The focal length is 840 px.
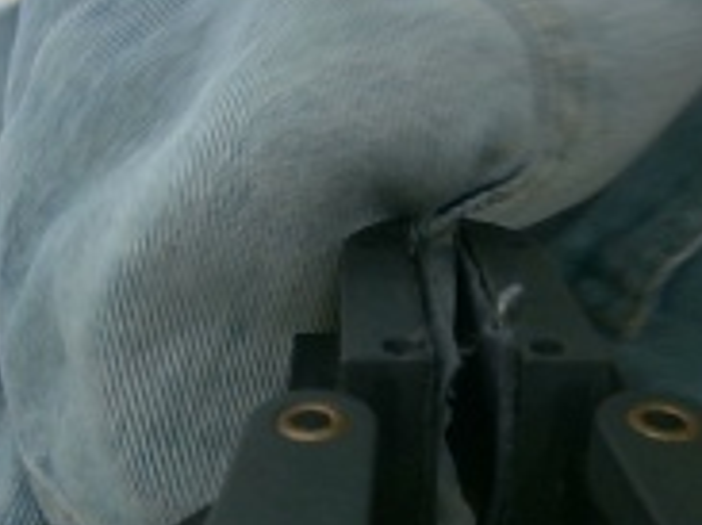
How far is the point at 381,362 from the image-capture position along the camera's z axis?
7.5 centimetres

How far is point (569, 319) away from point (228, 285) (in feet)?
0.122

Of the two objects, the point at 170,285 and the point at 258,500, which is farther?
the point at 170,285

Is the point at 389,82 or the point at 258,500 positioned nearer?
the point at 258,500

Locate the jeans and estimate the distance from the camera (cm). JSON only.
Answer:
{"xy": [324, 159], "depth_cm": 9.1}

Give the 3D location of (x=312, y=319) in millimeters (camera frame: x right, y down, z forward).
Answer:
(-4, 6, 95)

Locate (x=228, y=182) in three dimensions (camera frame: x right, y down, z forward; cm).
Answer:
(-1.3, -0.9, 9.1)

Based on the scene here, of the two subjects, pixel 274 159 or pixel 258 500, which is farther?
pixel 274 159

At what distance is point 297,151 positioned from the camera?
0.299ft

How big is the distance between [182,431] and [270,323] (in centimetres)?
1.6

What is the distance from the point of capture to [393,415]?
0.250 feet

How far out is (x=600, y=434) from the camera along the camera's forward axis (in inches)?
2.75

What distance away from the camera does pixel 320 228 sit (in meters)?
0.093

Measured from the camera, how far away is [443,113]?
0.092 metres

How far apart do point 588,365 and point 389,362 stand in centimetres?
1.8

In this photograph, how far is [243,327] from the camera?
0.309 ft

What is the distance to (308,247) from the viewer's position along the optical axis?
0.306 feet

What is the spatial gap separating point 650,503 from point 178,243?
55 mm
